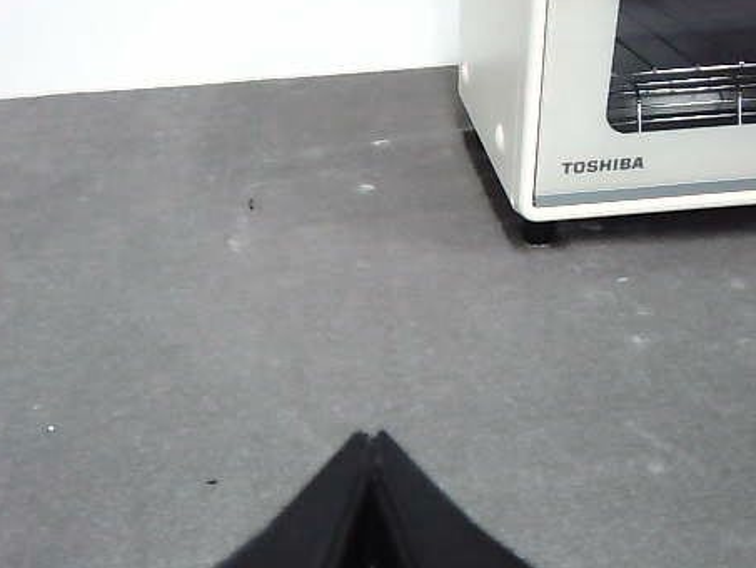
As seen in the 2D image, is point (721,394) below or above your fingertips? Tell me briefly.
In the 2D image, point (721,394) is above the fingertips.
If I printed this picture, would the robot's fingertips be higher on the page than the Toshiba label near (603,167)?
No.
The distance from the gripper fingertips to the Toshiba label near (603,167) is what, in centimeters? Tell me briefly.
30.0 centimetres away.
